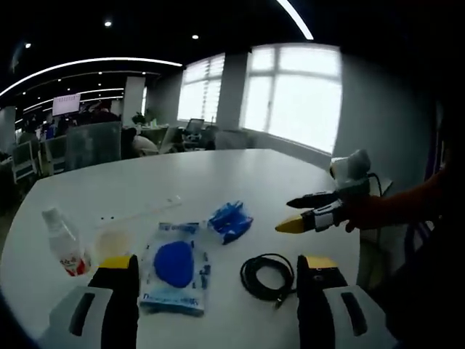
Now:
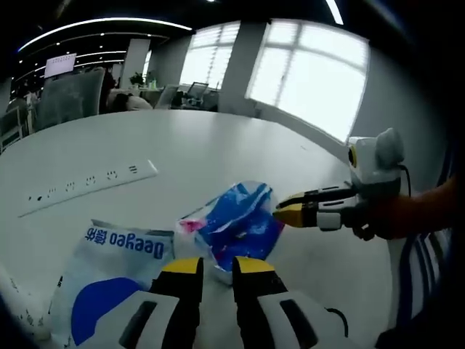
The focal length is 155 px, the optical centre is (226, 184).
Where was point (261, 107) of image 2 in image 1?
[255, 135]
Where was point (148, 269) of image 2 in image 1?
[191, 235]
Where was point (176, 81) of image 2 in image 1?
[174, 117]
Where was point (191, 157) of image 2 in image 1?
[202, 189]
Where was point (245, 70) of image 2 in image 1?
[236, 102]
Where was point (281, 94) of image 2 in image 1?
[270, 120]
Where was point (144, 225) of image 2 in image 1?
[185, 222]
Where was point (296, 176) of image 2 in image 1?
[268, 192]
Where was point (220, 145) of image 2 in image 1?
[218, 179]
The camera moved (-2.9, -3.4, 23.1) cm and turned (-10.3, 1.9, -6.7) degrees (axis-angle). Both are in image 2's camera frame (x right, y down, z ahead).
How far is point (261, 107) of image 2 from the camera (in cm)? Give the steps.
In image 1: (255, 135)
Lens distortion: too large to triangulate
Estimated depth: about 223.2 cm
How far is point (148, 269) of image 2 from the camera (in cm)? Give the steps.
In image 1: (191, 235)
Lens distortion: too large to triangulate
Estimated depth: about 11.5 cm
